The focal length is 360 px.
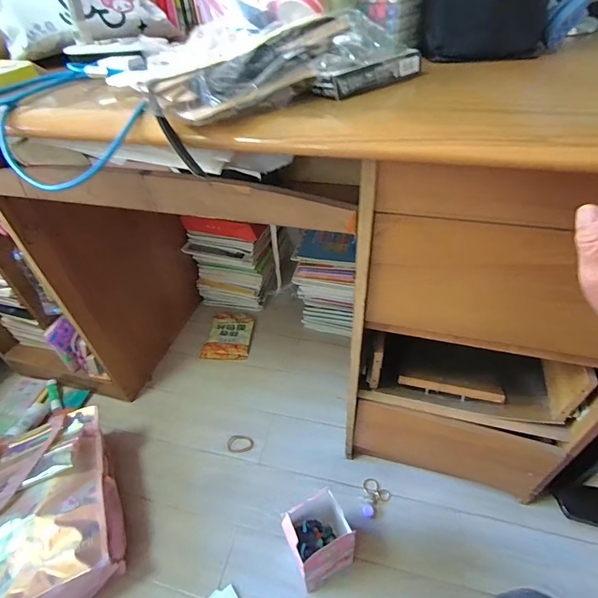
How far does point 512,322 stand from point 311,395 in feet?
1.983

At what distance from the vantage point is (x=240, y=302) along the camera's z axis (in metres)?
1.231

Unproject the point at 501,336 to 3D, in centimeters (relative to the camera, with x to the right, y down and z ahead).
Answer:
(27.5, 5.0, 49.2)

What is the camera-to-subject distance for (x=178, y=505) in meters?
0.798

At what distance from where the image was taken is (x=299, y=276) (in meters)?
1.018

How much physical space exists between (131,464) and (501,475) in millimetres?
803

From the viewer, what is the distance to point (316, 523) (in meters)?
0.687

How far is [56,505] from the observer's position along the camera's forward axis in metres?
0.686

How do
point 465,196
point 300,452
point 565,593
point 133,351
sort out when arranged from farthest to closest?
point 133,351 → point 300,452 → point 565,593 → point 465,196

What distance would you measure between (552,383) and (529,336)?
0.780 ft

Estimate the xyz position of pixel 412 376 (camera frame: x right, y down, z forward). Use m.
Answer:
(0.211, 0.143, 0.677)

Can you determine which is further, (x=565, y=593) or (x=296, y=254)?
(x=296, y=254)

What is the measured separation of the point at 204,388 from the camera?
1.035m

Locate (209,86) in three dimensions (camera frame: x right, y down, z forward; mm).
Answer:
(-82, -196, 331)

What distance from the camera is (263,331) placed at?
3.822 feet

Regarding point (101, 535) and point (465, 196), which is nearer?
point (465, 196)

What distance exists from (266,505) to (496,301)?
2.117 feet

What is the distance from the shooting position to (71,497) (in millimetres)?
702

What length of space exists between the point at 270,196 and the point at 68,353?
768 millimetres

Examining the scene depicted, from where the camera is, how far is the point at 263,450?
88.6 cm

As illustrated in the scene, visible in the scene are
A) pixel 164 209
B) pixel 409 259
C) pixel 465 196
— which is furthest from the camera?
pixel 164 209

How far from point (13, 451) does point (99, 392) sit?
0.254 m

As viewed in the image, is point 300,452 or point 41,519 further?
point 300,452
